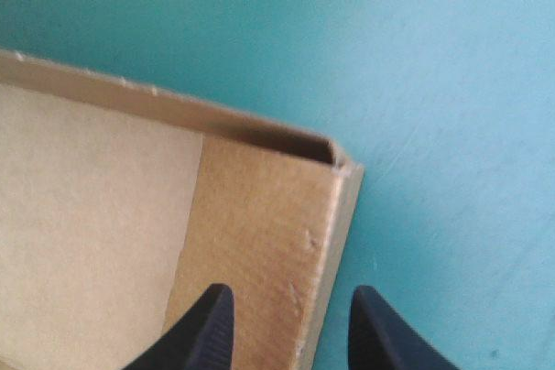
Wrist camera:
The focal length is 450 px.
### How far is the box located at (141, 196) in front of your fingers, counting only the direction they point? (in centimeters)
15.8

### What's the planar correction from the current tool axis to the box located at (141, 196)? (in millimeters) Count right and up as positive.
[-90, -24]

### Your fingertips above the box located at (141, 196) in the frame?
no

